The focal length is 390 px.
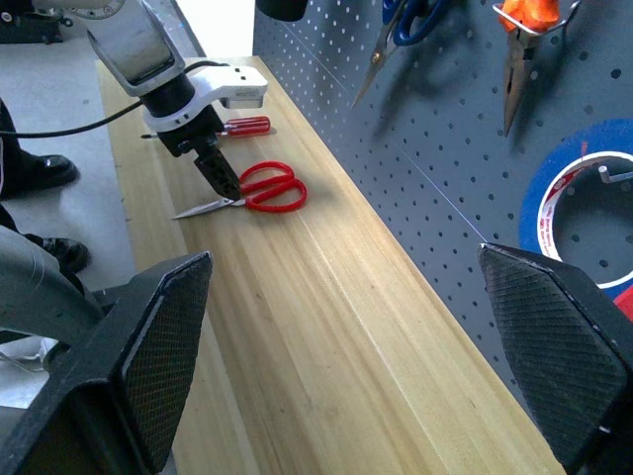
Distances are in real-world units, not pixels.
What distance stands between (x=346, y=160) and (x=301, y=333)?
26.3cm

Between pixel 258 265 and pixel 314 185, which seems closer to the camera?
pixel 258 265

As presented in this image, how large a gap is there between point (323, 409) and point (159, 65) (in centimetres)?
31.8

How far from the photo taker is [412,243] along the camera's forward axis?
445 millimetres

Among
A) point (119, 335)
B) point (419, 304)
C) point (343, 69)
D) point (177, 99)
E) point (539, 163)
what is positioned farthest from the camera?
point (343, 69)

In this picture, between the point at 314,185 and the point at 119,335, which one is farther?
the point at 314,185

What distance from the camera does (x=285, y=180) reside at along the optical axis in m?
0.506

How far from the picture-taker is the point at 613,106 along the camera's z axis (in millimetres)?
236

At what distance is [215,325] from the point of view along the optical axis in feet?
1.182

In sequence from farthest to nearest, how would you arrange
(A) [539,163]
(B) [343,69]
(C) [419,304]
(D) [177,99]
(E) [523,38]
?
(B) [343,69] > (C) [419,304] > (D) [177,99] > (A) [539,163] > (E) [523,38]

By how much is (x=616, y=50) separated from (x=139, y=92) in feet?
1.127

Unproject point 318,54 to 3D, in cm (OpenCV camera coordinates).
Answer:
(0.7, -25.3, 54.1)

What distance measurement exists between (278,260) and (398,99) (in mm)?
213

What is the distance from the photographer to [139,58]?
0.313 meters

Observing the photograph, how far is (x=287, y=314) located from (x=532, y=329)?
31.3cm

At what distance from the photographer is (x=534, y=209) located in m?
0.263

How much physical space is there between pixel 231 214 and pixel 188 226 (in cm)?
5.2

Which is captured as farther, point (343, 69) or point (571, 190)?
point (343, 69)

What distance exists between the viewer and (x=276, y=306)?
1.260 ft

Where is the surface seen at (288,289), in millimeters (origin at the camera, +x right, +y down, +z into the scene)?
(-26, 54, 399)

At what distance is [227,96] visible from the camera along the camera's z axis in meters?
0.371

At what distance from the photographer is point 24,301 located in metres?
0.449

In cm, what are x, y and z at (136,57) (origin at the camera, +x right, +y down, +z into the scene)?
(-14.3, -14.4, 31.2)
